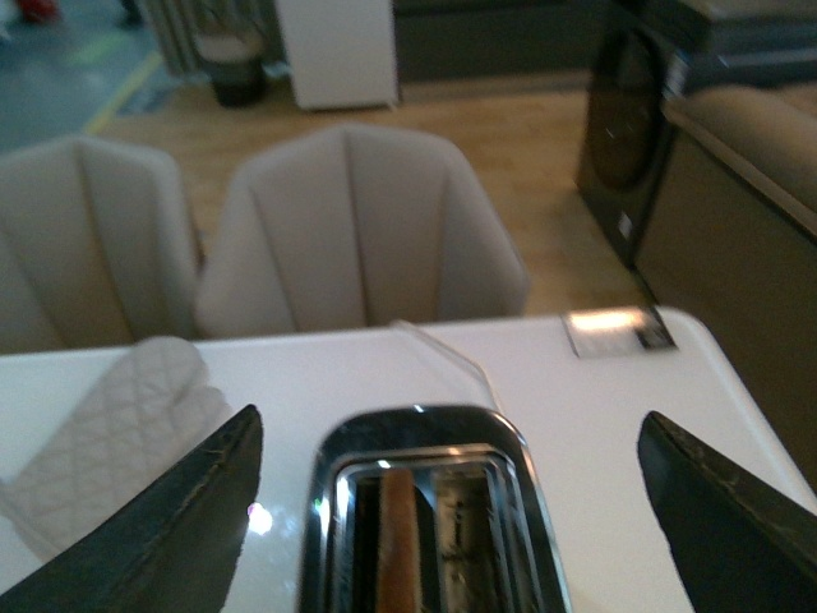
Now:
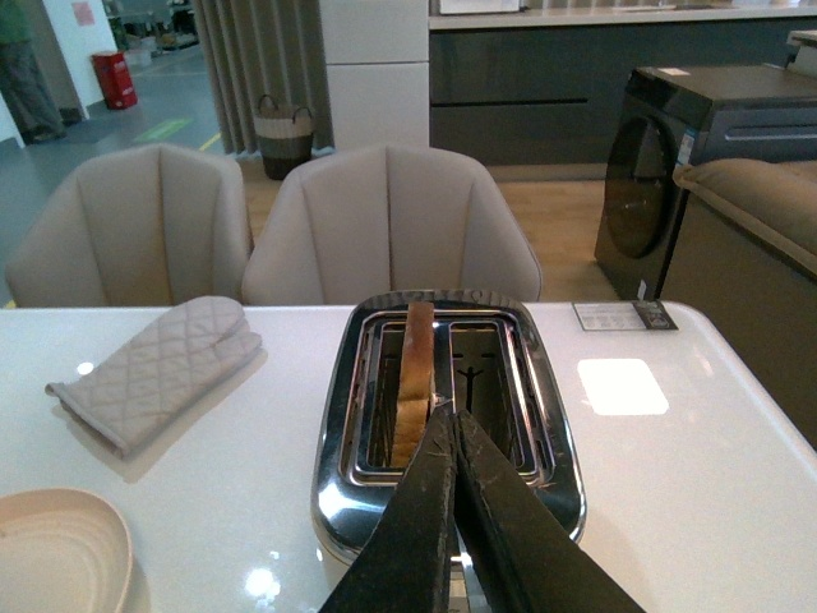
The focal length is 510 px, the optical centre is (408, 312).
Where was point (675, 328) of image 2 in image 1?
[675, 348]
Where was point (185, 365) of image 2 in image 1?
[139, 444]
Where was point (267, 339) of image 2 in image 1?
[229, 389]
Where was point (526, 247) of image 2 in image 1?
[510, 246]
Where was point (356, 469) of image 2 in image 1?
out of view
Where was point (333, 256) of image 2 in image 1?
[296, 263]
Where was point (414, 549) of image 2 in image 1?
on the gripper
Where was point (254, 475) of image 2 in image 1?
hidden
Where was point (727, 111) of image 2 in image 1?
[721, 31]
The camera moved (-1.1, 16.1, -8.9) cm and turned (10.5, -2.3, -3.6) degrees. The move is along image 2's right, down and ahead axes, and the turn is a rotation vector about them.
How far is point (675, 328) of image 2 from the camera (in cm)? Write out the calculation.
Match in image 1: (675, 348)
Lens distortion: small
Without the rotation = (675, 348) rotated by (-10.5, 2.3, 3.6) degrees = (705, 465)
Parallax in y = 465 - 328 = 137 px
Pixels from centre = 465 - 312 = 153 px
Depth = (focal length * move down - pixels from centre * move ahead) / parallax = (510 * 16.1 - 153 * (-8.9)) / 137 = (8211 - (-1361.7)) / 137 = 9572.7 / 137 = 69.9 cm
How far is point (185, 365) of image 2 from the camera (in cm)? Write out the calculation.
Match in image 1: (139, 444)
Lens distortion: small
Without the rotation = (139, 444) rotated by (-10.5, 2.3, 3.6) degrees = (138, 528)
Parallax in y = 528 - 365 = 163 px
Pixels from centre = 528 - 312 = 216 px
Depth = (focal length * move down - pixels from centre * move ahead) / parallax = (510 * 16.1 - 216 * (-8.9)) / 163 = (8211 - (-1922.4)) / 163 = 10133.4 / 163 = 62.2 cm
